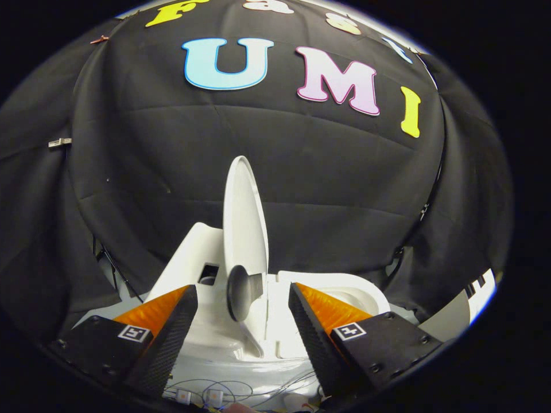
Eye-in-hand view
distance camera pixel (358, 184)
(Unit: centimeters)
Around 75.2 cm.

What's the camera depth reading for pixel (331, 217)? (Unit: centimeters)
Around 80.7 cm.

How far is it from pixel (323, 214) over to pixel (295, 96)? (Unit: centimeters)
Around 55.0 cm.

Between pixel (323, 214) and pixel (201, 281), which is nearer the lens?
Pixel (201, 281).

Depth to pixel (98, 302), please. (Unit: centimeters)
Around 60.9 cm.

How far from the camera would you say pixel (295, 96) is? (Unit: centimeters)
Around 54.7 cm.

Checking: how far is pixel (162, 247) from my camera right now? (Unit: centimeters)
Around 74.2 cm.

What's the straight distance from pixel (201, 281) over to pixel (358, 184)? (Unit: centimeters)
Around 71.8 cm.

